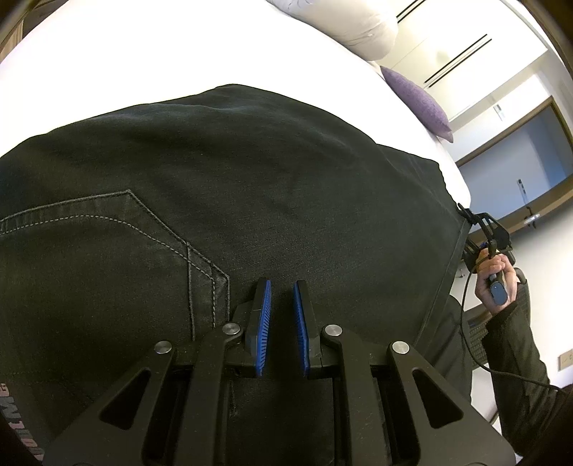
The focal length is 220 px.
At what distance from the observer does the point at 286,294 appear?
0.415ft

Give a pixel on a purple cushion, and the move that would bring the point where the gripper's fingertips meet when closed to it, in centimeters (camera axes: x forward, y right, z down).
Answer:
(419, 100), offset (54.5, 58.7, -58.3)

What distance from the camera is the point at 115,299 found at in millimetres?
81

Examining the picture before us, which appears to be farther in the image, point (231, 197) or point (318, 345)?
point (231, 197)

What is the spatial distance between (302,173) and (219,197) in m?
0.07

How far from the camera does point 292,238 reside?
0.14 m

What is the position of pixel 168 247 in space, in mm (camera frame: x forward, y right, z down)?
(104, -57, 8)

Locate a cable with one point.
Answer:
[485,367]

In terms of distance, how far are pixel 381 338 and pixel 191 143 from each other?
19.2 cm

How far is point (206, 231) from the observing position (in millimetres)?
118

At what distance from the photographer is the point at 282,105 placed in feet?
0.62

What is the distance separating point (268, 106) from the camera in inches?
6.98

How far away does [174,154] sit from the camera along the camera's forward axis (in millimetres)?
120

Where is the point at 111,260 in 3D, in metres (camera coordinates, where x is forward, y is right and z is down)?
(0.086, -0.082, 0.014)

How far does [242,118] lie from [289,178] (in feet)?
0.19

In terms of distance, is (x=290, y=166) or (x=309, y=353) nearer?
(x=309, y=353)

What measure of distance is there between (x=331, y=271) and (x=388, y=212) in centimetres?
10.5

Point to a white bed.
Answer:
(161, 50)

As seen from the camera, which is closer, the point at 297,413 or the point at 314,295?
the point at 297,413

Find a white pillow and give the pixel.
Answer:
[351,28]

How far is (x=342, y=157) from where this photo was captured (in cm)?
19.4
